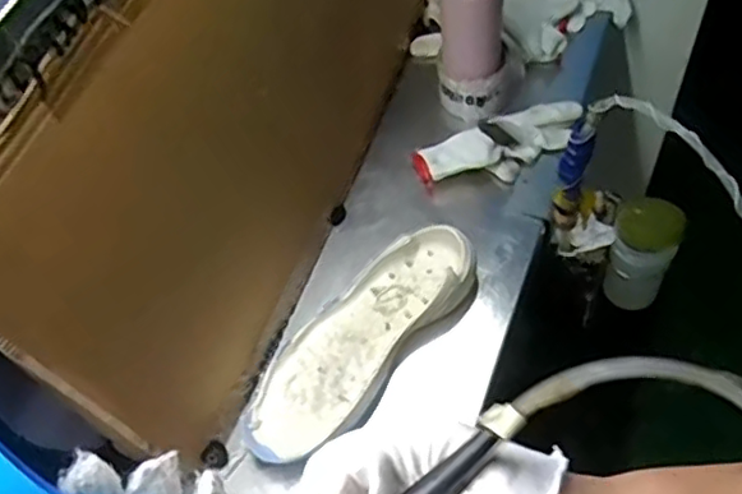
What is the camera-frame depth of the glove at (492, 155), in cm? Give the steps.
Edges: (421, 181), (583, 112)
Real size parallel to the image plane ≈ 19.2 cm
Size in the image = √((583 - 421)² + (181 - 112)²) = 176 px
Focal length ≈ 750 px
Depth = focal length × real size / size in the image = 750 × 19.2 / 176 = 81.8 cm
